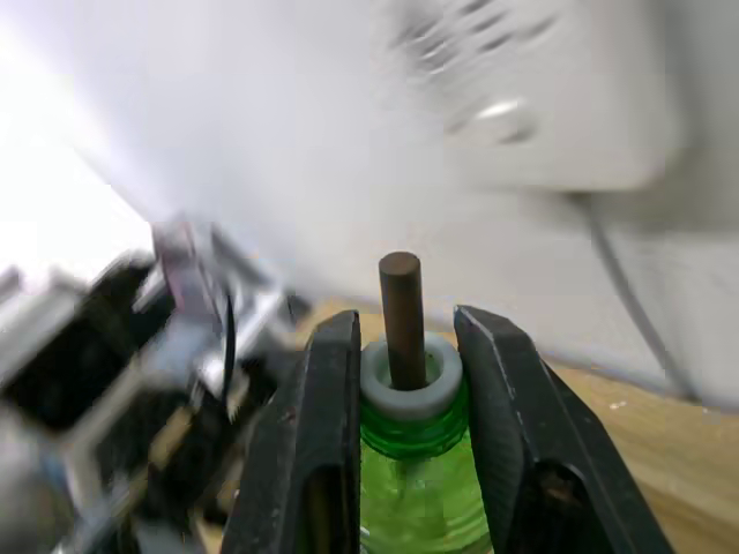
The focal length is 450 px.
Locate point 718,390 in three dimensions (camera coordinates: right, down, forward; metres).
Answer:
(0.205, 0.068, 0.265)

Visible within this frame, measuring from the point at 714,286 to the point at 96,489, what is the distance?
27.3 cm

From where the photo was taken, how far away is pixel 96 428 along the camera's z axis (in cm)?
16.8

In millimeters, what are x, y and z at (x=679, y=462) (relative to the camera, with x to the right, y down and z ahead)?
(169, 102, 247)

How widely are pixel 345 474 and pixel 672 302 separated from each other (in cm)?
24.0

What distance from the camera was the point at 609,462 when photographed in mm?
61

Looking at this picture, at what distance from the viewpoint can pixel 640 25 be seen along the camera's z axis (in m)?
0.123

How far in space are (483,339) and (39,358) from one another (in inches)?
5.92

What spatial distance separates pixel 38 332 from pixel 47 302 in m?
0.010

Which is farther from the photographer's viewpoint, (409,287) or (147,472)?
(147,472)

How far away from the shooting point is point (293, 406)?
67 mm

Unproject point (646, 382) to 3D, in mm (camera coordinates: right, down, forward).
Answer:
(189, 74, 309)

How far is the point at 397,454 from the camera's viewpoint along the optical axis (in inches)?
3.30

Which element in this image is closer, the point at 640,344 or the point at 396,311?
the point at 396,311

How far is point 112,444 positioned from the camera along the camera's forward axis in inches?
6.76

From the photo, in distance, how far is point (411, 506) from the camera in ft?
0.306

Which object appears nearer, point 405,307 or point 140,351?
point 405,307

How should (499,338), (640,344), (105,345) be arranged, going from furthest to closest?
(640,344) > (105,345) > (499,338)

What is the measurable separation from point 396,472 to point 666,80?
13.2 cm

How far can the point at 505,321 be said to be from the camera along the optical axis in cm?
8.6

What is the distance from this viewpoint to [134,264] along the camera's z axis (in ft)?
0.583

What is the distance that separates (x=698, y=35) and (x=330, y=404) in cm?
13.8

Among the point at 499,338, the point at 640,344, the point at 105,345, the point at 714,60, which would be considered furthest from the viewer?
the point at 640,344
